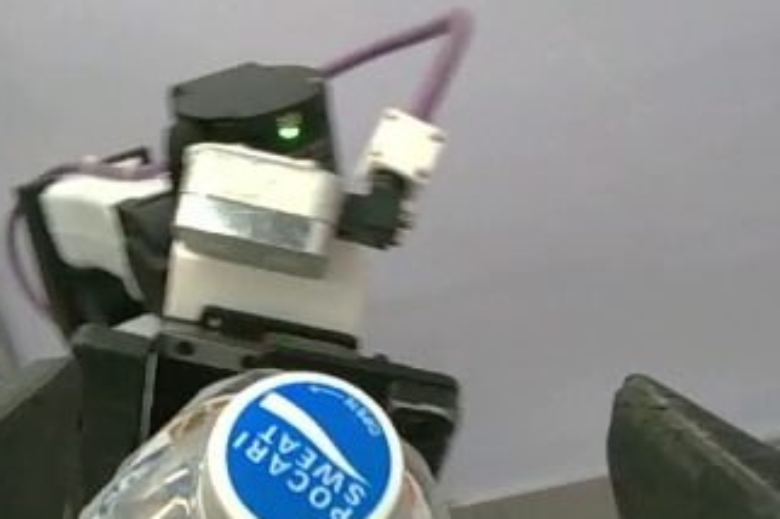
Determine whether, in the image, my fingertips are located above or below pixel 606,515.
above
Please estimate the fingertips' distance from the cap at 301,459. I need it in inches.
0.6 inches
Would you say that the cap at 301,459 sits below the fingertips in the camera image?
yes
